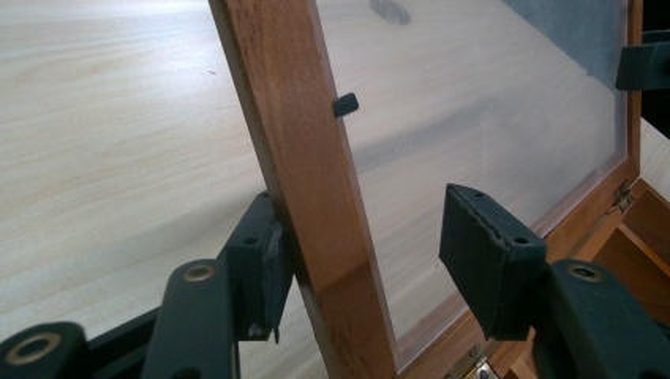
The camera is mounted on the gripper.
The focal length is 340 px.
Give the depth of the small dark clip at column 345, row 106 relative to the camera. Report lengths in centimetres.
8.1 centimetres.

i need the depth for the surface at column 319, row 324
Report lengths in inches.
Its depth is about 3.5 inches.

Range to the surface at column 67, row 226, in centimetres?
Depth: 15.3 centimetres.

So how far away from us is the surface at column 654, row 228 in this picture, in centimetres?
About 22.6 centimetres.

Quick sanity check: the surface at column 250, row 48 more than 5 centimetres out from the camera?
yep

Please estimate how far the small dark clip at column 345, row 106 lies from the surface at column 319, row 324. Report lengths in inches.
About 2.2 inches.

